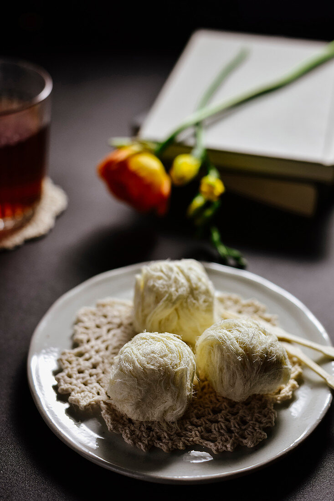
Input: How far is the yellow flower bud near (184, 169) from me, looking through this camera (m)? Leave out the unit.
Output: 0.522
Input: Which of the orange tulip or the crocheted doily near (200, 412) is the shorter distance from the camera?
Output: crocheted doily
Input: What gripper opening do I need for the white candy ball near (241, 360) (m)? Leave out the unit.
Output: 0.048
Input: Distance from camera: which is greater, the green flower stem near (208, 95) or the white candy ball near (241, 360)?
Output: green flower stem
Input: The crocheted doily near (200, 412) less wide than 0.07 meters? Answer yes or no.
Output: No.
